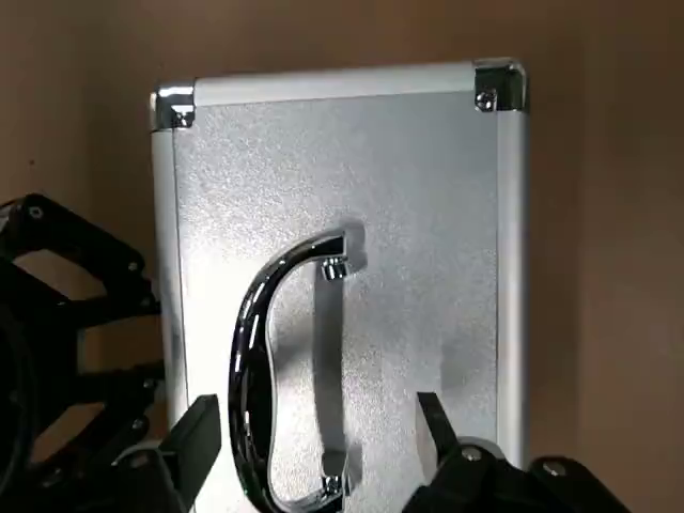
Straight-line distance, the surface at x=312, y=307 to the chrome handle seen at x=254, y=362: four centimetres.
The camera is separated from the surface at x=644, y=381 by thirty-one centimetres.
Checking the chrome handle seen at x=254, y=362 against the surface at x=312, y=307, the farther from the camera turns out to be the surface at x=312, y=307.
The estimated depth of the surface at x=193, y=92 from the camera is seventeen centimetres.
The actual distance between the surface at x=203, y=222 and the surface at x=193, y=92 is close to five centimetres.
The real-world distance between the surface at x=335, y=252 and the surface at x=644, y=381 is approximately twenty-nine centimetres.
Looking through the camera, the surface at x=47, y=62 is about thirty-four centimetres away.
